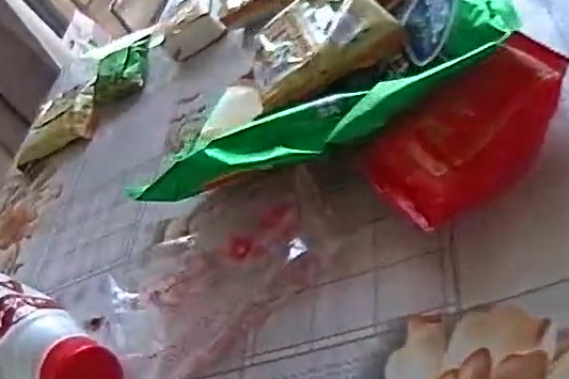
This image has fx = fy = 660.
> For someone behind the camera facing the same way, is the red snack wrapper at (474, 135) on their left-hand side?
no
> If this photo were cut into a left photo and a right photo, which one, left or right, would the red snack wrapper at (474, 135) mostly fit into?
right
